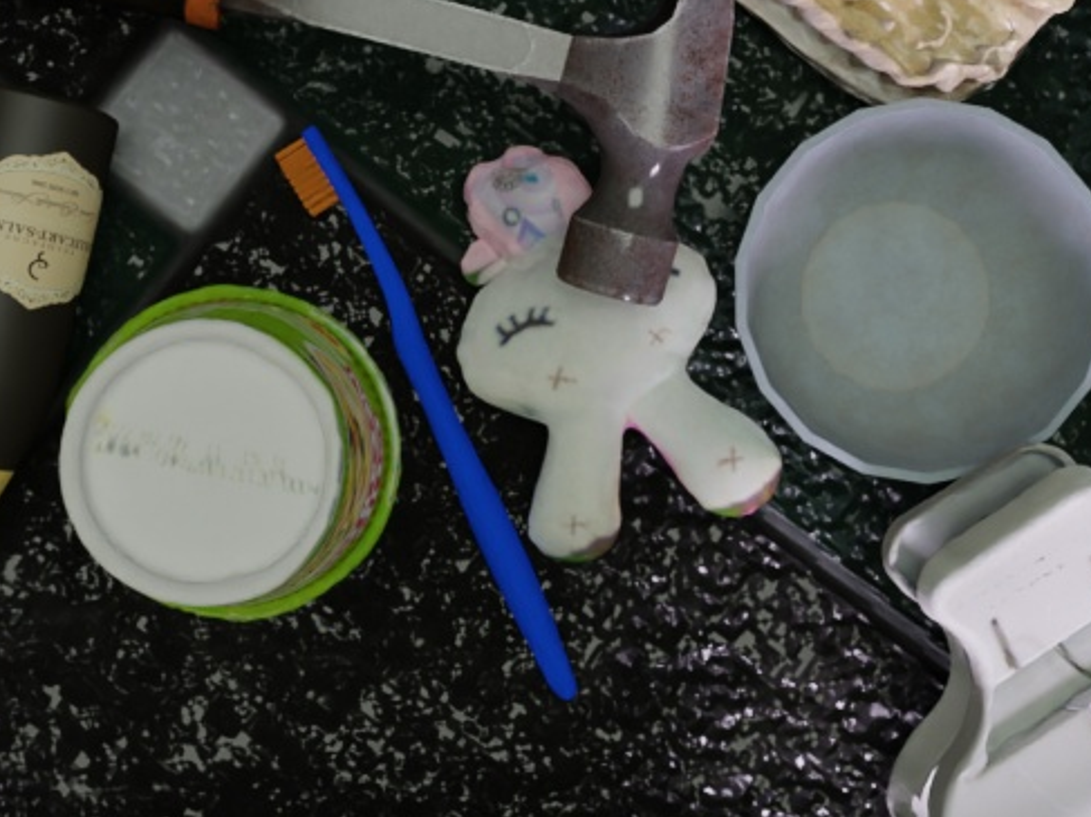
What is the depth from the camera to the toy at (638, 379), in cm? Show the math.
Edges: (475, 166), (615, 542)
Real size across the line of sight ≈ 11.5 cm
Size in pixels = sqrt((615 - 475)^2 + (542 - 166)^2) = 401 px
Focal length ≈ 2060 px
Depth = focal length * real size / size in pixels = 2060 * 11.5 / 401 = 59.1 cm
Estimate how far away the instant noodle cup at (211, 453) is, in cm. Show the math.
Edges: (60, 453), (402, 453)
Real size across the line of sight ≈ 9.2 cm
Size in pixels = 402 - 60 = 342 px
Depth = focal length * real size / size in pixels = 2060 * 9.2 / 342 = 55.4 cm
